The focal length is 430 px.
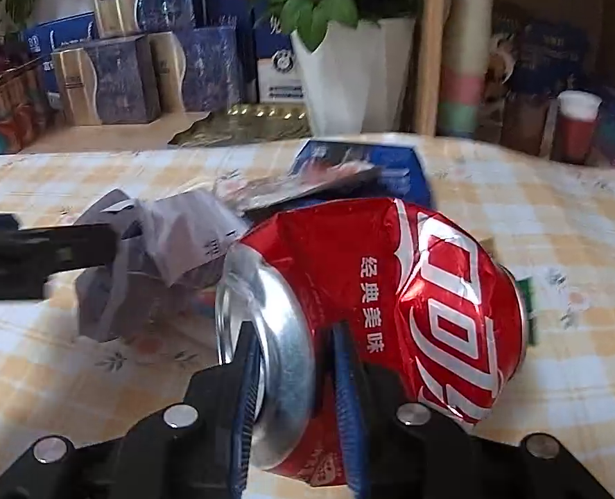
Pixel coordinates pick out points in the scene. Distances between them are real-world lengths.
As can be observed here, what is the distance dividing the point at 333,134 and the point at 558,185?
0.304 metres

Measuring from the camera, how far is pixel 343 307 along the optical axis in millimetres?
129

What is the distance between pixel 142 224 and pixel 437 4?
15.76 inches

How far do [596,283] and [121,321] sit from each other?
37.1 centimetres

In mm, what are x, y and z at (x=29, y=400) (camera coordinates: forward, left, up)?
(223, 179, -101)

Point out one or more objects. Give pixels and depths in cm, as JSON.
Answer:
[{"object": "crushed red cola can", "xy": [405, 299], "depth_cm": 13.1}, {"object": "wad", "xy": [155, 259], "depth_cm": 23.9}]

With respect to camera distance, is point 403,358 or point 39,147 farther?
point 39,147

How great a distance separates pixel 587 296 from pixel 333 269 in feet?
0.918

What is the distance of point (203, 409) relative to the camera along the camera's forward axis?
0.082 metres

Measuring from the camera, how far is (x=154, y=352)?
265mm

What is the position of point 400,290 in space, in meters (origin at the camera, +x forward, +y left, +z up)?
(0.133, -0.029, -0.013)

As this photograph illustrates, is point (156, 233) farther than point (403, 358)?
Yes

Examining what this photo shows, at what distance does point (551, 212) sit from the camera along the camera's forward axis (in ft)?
1.301

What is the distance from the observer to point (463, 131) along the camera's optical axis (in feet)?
1.769

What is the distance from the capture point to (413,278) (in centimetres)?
13.4

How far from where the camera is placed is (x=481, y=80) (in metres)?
0.504

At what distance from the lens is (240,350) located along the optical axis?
0.106m

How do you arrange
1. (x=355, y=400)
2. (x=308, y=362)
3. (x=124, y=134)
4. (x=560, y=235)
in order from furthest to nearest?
(x=124, y=134)
(x=560, y=235)
(x=308, y=362)
(x=355, y=400)
